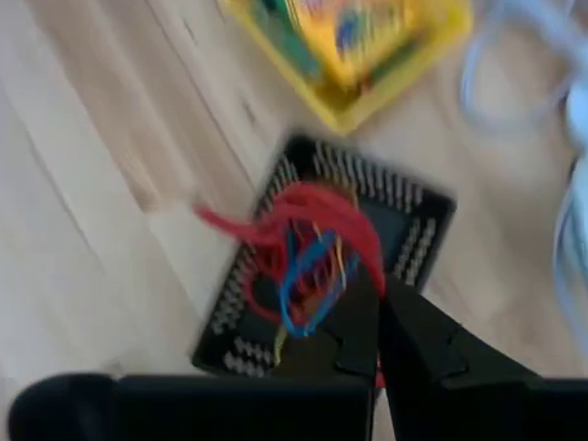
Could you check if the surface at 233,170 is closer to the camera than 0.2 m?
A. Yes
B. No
B
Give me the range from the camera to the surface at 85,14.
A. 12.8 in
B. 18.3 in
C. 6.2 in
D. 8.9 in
A
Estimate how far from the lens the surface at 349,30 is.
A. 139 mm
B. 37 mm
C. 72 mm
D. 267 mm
D
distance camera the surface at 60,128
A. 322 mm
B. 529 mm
A
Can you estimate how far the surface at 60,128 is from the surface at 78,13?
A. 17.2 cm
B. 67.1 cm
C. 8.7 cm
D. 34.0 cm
C
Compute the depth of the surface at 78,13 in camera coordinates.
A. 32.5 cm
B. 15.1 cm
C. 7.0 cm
A
